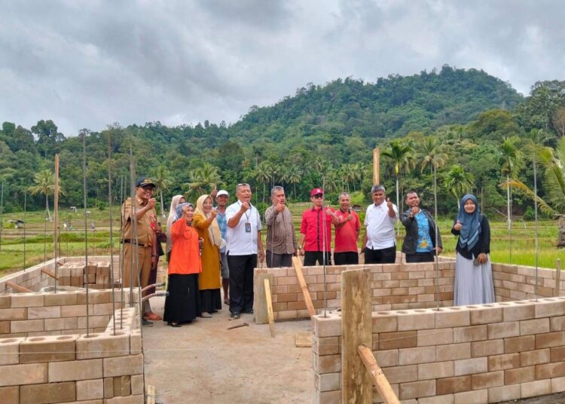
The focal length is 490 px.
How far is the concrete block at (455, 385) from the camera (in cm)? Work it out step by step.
Opposite edges: (435, 387), (471, 383)
Real size: about 25.6 cm
Apparent size = sqrt((471 - 435)^2 + (387 - 383)^2) = 36 px
Distance from the camera = focal length * real size / apparent size = 490 * 25.6 / 36 = 348.4 cm
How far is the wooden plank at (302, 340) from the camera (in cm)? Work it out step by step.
Opposite edges: (294, 340), (312, 340)
Real size: about 18.0 cm
Apparent size = 312 - 294 = 18 px
Distance from the camera = focal length * real size / apparent size = 490 * 18.0 / 18 = 490.0 cm
